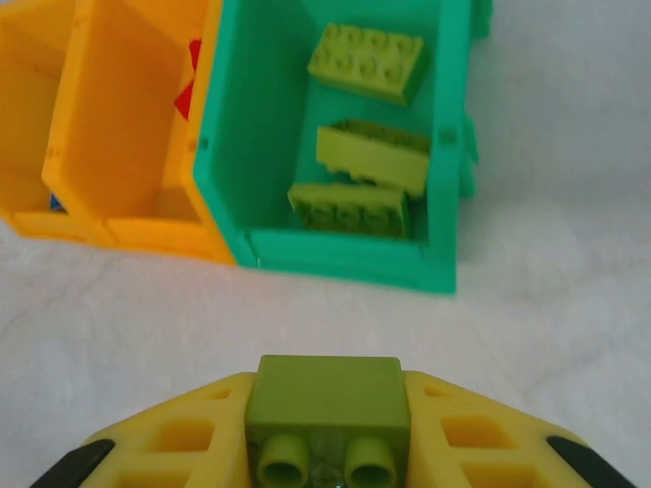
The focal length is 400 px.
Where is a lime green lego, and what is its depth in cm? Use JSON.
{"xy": [382, 65], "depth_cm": 21.8}
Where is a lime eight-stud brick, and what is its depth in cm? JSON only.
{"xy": [358, 208], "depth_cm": 21.0}
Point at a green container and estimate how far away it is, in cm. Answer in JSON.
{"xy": [268, 109], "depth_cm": 22.3}
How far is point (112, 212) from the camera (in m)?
0.28
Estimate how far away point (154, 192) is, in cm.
30.4
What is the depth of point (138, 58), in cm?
28.3
